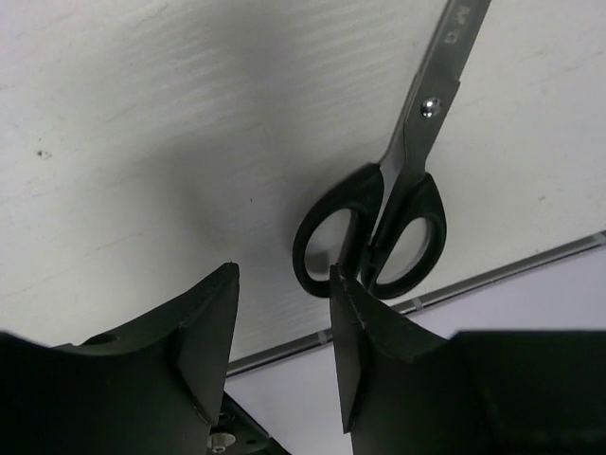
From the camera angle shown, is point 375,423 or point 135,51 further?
point 135,51

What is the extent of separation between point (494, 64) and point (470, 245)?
0.268 feet

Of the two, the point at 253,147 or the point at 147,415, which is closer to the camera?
the point at 147,415

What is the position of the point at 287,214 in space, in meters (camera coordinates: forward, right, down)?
(0.146, -0.003, -0.006)

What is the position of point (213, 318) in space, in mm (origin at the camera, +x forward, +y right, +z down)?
(113, -25, 26)

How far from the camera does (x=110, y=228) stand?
13.7cm

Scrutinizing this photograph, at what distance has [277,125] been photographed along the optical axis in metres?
0.123

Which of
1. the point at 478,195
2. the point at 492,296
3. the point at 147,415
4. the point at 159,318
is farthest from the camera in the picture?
the point at 492,296

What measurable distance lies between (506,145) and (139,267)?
15.2 centimetres

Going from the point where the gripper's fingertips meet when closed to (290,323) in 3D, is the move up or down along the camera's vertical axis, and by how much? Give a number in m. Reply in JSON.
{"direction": "down", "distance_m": 0.030}

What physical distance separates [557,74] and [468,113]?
0.032m

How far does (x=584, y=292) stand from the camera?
0.680 feet

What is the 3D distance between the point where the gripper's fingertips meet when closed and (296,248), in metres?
0.011

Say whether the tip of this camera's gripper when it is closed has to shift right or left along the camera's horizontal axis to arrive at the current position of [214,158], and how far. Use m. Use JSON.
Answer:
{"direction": "left", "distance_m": 0.022}

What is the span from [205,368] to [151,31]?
0.095 meters

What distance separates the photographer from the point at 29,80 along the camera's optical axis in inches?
4.08

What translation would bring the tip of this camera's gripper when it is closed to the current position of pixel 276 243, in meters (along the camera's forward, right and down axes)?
(0.004, -0.003, -0.012)

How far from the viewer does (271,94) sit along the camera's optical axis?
4.59 inches

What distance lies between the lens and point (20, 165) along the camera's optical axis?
118mm

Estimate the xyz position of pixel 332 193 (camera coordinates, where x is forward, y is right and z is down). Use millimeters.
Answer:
(140, 14, -14)

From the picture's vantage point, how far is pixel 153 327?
83mm

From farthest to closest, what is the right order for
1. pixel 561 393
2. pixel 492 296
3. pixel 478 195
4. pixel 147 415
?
pixel 492 296 → pixel 478 195 → pixel 147 415 → pixel 561 393

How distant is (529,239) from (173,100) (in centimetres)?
16.8

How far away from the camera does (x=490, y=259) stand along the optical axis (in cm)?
18.1

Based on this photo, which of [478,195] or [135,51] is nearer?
[135,51]

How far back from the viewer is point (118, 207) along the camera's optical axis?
5.21 inches
